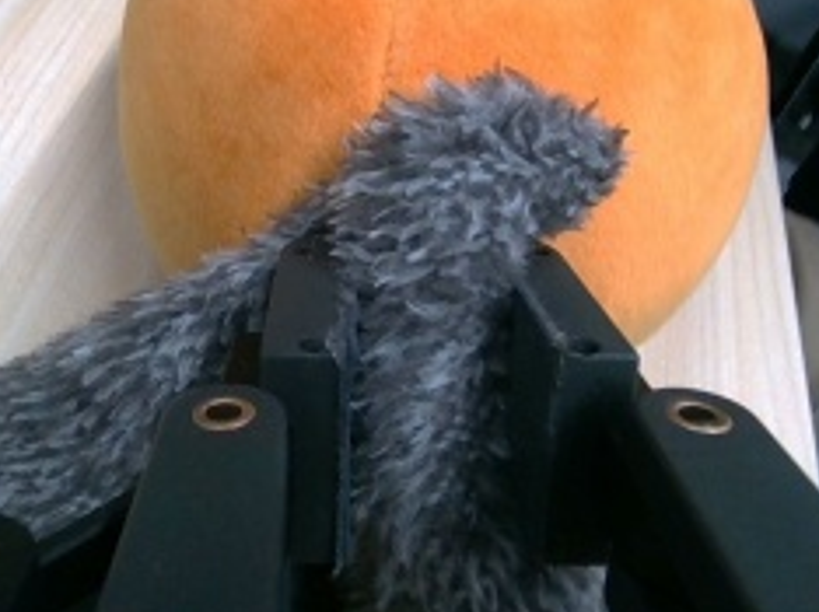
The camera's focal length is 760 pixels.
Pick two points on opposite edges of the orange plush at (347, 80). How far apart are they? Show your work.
True span ~ 12.1 cm
Edges: (120, 80), (764, 80)
Apparent span = 764 - 120 = 644 px
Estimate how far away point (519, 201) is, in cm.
9.5
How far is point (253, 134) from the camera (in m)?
0.116
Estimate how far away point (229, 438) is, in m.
0.067
